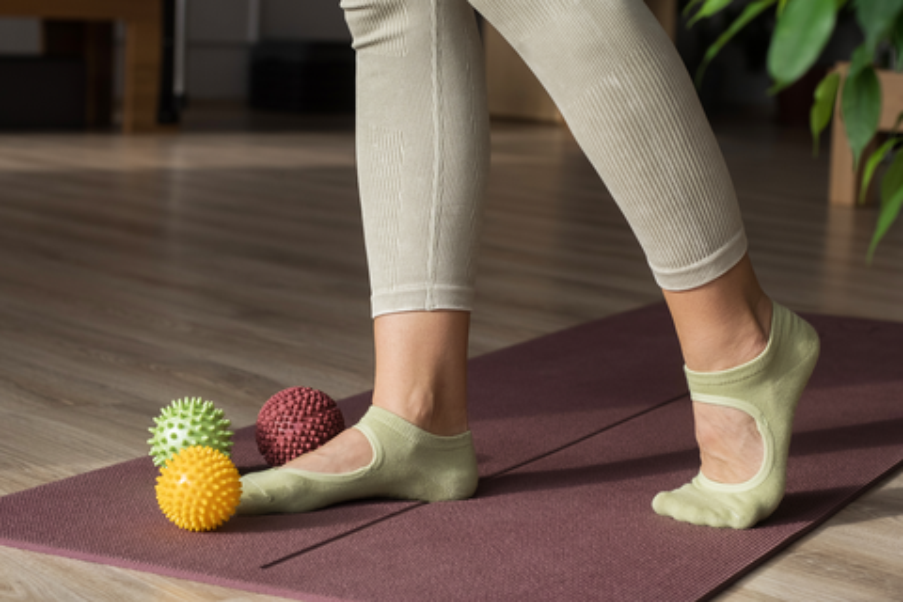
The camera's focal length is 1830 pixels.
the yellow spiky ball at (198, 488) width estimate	0.07 m
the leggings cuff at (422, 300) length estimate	0.09 m
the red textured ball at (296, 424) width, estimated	0.08 m
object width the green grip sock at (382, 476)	0.08 m
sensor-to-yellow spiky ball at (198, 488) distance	1.56 m
